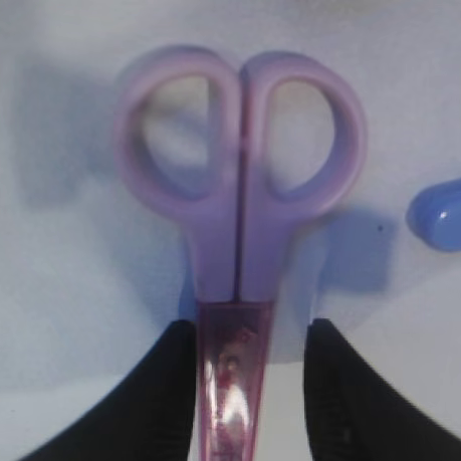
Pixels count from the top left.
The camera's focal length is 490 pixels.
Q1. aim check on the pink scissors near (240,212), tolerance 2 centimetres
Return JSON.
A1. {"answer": false}

